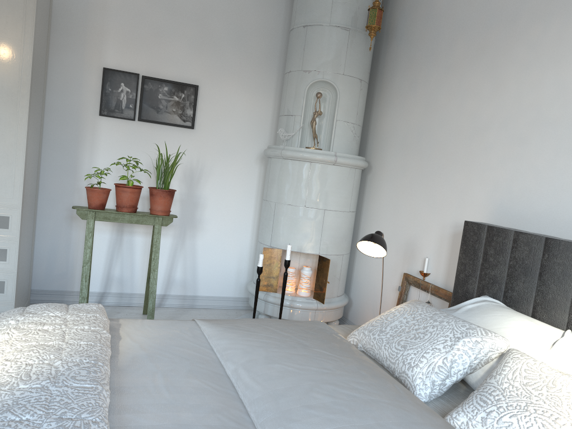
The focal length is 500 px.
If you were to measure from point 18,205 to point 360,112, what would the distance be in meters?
2.29

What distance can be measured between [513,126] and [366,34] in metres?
1.41

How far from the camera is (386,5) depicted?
3.76 m

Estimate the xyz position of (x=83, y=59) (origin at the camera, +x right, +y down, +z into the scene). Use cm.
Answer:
(-144, -116, 351)

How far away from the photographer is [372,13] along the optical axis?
10.6 ft

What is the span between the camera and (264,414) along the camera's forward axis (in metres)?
1.22

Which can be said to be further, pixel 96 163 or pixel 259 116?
pixel 259 116

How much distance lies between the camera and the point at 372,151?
3758 mm

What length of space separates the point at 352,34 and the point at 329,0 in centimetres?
27

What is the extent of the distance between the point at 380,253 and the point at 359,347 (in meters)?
0.74

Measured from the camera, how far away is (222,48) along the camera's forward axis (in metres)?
3.81

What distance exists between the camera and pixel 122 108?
3.63 m

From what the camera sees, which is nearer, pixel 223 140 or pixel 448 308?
pixel 448 308

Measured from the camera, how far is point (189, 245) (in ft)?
12.9

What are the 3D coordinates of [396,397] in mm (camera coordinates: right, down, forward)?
(300, 472, 1340)

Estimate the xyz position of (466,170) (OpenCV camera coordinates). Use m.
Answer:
(1.00, -0.29, 2.74)

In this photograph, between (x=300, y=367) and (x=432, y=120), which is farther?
(x=432, y=120)

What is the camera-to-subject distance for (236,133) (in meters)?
3.93

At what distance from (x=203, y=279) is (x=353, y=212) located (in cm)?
134

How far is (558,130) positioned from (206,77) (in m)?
2.53

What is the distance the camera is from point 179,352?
1.61m

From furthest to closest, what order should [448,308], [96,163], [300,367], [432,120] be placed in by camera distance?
[96,163] > [432,120] > [448,308] > [300,367]

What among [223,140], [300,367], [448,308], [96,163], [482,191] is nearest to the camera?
[300,367]
